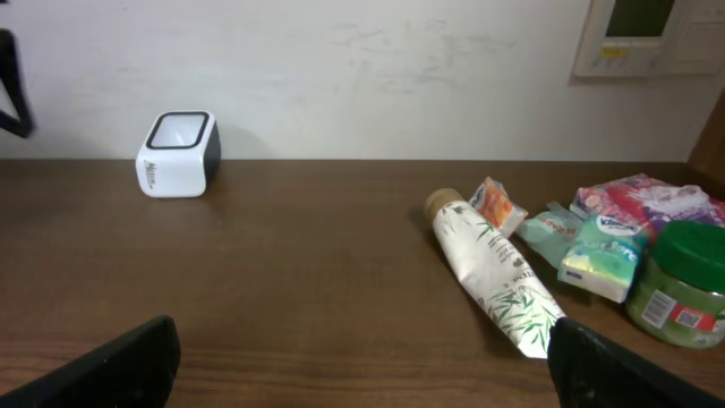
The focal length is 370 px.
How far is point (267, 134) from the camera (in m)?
0.612
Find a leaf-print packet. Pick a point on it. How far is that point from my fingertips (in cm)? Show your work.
Where the fingertips would meet: at (358, 338), depth ≈ 9.5 cm
Leaf-print packet: at (500, 281), depth ≈ 32.1 cm
Ahead = object depth - fingertip depth = 32.1 - 9.5 = 22.6 cm
Right of the fingertips ≈ 12.3 cm
Down from the fingertips ≈ 3.4 cm
Total distance = sqrt(ahead^2 + right^2 + down^2) = sqrt(22.6^2 + 12.3^2 + 3.4^2) = 26.0 cm
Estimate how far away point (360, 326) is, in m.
0.314
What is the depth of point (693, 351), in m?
0.294
